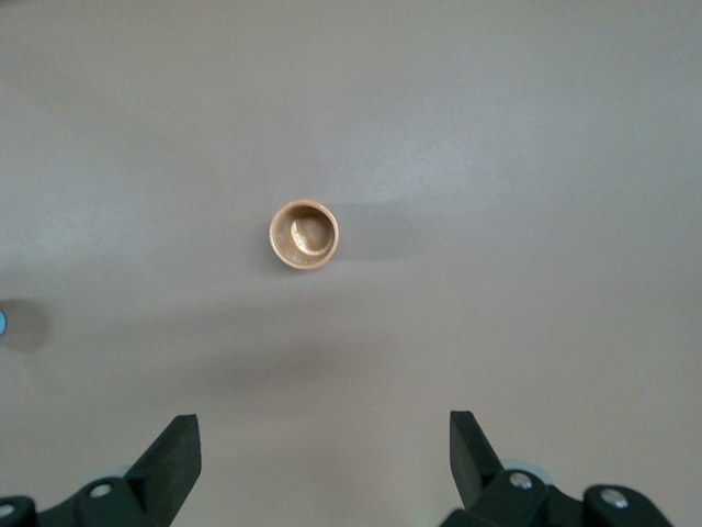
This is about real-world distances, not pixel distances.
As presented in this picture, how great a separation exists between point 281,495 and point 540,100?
712mm

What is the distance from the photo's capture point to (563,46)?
0.590 metres

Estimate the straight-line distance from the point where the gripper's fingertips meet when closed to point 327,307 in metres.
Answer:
0.472

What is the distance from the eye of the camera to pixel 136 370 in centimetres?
64.9

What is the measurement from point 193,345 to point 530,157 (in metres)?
0.570

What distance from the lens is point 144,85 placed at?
60.5 cm

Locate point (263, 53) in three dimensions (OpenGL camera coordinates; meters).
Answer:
(-0.127, 0.300, -0.598)

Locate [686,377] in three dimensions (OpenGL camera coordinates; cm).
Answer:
(50.3, -16.9, -63.5)

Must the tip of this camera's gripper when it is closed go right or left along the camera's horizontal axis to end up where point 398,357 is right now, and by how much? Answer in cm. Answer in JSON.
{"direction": "right", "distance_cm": 7.9}

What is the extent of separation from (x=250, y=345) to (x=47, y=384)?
0.326 m

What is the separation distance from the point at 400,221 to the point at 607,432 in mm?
455

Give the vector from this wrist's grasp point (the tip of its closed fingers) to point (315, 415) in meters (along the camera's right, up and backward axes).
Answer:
(-0.048, -0.172, -0.489)

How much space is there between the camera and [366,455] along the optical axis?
658 mm

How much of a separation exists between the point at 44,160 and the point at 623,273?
0.869 m

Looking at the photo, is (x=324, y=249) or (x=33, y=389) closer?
(x=324, y=249)

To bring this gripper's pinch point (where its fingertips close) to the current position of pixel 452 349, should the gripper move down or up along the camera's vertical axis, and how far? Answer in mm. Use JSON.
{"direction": "down", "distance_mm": 67}

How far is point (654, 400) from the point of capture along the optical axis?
640 mm

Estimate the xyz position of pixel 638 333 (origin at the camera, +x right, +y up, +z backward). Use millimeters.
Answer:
(427, -102, -630)

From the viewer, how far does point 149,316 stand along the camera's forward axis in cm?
64.0

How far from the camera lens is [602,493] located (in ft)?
0.322

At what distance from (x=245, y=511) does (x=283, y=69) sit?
67.7cm

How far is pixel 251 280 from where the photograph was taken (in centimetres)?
63.2

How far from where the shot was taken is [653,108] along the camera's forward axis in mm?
596

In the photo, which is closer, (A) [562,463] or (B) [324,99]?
(B) [324,99]
